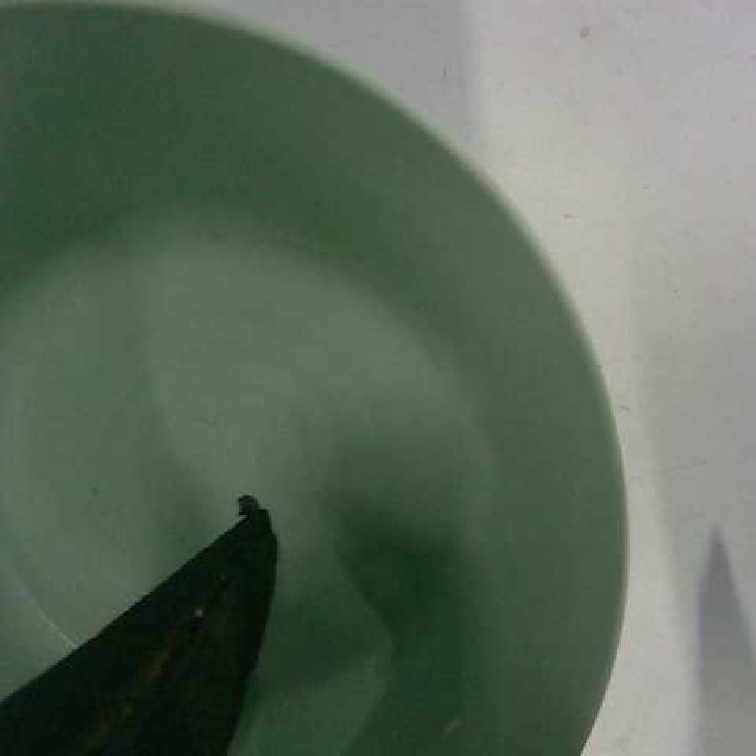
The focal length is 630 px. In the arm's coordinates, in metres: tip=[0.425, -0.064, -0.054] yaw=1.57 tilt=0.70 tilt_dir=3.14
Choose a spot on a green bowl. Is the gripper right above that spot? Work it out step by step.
Green bowl: at (266, 348)
Where the gripper would land: (522, 533)
Error right in the image ≈ -0.045 m
Error up in the image ≈ 0.031 m
Image right, in the arm's axes = (cos(yaw), sin(yaw)) = (cos(1.57), sin(1.57)) = (0.001, 1.000)
Image up, in the arm's axes = (-sin(yaw), cos(yaw)) = (-1.000, 0.001)
Move = error right × image right + error up × image up = -0.045 × (0.001, 1.000) + 0.031 × (-1.000, 0.001) = (-0.031, -0.045) m
Target = tip + move = (0.425, -0.064) + (-0.031, -0.045) = (0.394, -0.109) m
Length of the move = √((-0.031)² + (-0.045)²) = 0.055 m
Lined up (within 0.02 m)? 0.055 ≥ 0.02, so no
